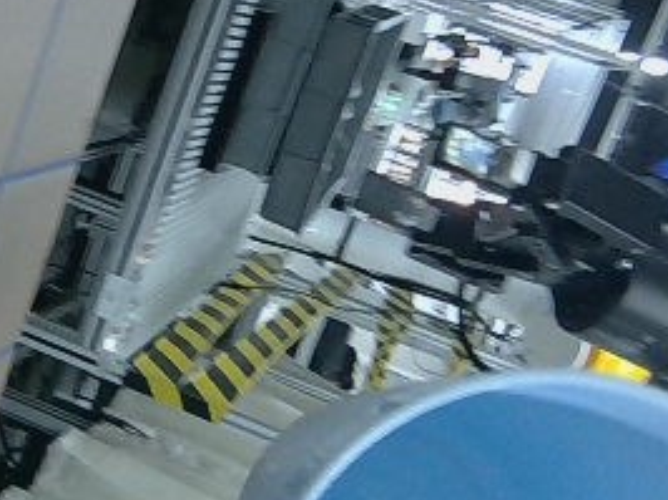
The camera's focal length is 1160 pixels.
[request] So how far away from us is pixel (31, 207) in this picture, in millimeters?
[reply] 1231 mm
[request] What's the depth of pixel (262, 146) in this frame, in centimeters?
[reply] 218.7 cm
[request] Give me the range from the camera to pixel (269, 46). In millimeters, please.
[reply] 2166 mm
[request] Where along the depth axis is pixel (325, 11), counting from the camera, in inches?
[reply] 85.8 in
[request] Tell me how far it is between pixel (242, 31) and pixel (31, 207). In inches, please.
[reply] 36.3 in
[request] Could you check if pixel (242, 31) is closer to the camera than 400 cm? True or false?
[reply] true
